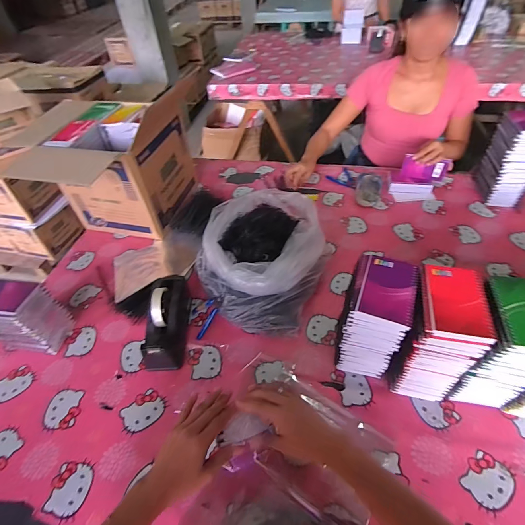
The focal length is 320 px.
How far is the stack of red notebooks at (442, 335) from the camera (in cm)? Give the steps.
Endpoints: (468, 269), (433, 400)
Actual span ≈ 25.4 cm
Apparent span = √((468 − 433)² + (400 − 269)²) = 136 px
Depth = focal length × actual span ÷ apparent span = 320 × 25.4 ÷ 136 = 59.8 cm
